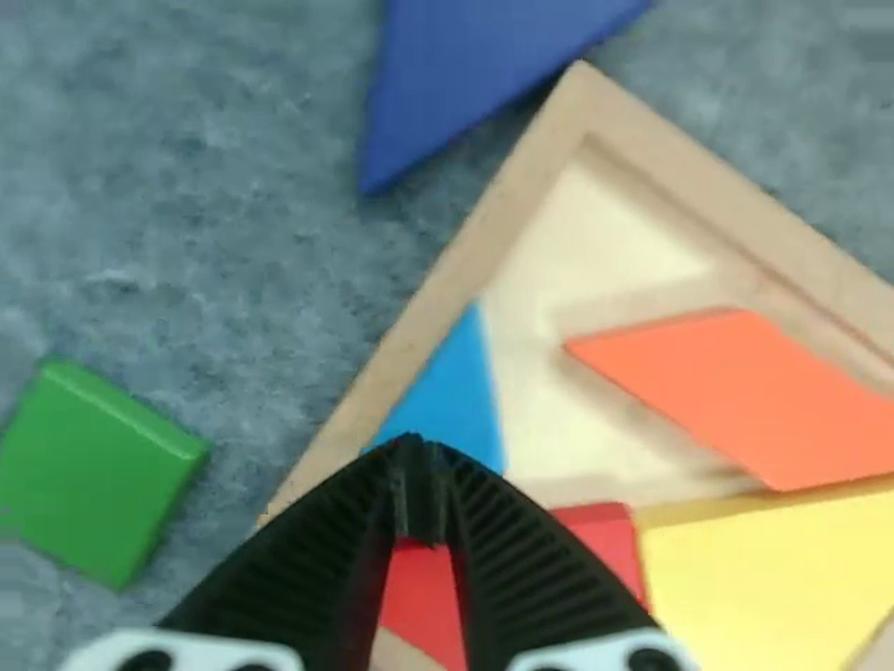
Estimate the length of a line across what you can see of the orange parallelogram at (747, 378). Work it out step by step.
Physical size ≈ 2.5 cm
Endpoints: (705, 446), (779, 329)
Apparent size = √((779 - 705)² + (446 - 329)²) = 138 px
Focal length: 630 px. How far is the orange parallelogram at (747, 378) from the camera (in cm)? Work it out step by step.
Distance from the camera = focal length · physical size / apparent size = 630 · 2.5 / 138 = 11.4 cm
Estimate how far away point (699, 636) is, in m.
0.124
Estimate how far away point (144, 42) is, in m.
0.119
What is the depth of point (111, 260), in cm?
12.6
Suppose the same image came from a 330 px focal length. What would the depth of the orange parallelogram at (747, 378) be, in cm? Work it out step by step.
Distance from the camera = focal length · physical size / apparent size = 330 · 2.5 / 138 = 6.0 cm
